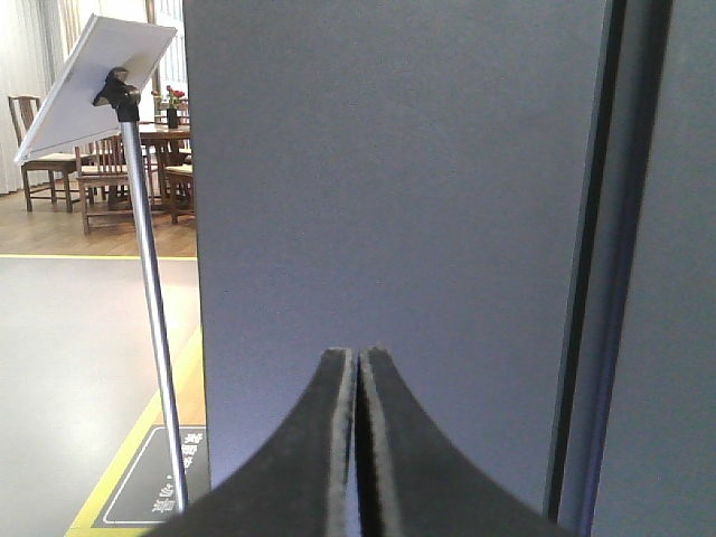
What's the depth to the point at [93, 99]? 74.7cm
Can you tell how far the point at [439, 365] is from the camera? 57.5cm
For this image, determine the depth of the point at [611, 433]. 57.7cm
